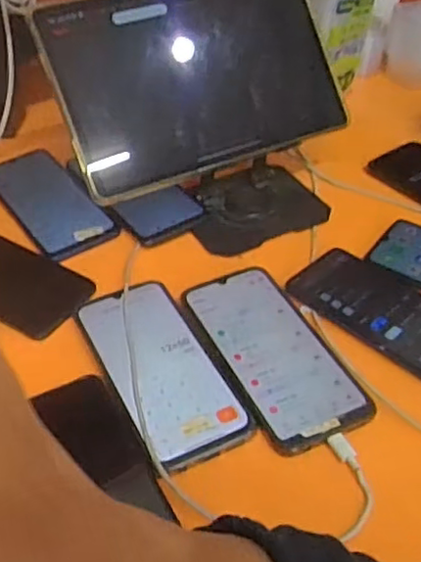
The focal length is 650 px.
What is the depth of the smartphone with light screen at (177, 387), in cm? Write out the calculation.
Edges: (106, 295), (214, 456)
True span ≈ 14.4 cm
Span in pixels = sqrt((214 - 106)^2 + (456 - 295)^2) = 194 px
Depth = focal length * true span / span in pixels = 650 * 14.4 / 194 = 48.2 cm
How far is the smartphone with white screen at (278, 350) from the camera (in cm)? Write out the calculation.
Edges: (227, 275), (331, 435)
True span ≈ 14.5 cm
Span in pixels = sqrt((331 - 227)^2 + (435 - 275)^2) = 191 px
Depth = focal length * true span / span in pixels = 650 * 14.5 / 191 = 49.3 cm
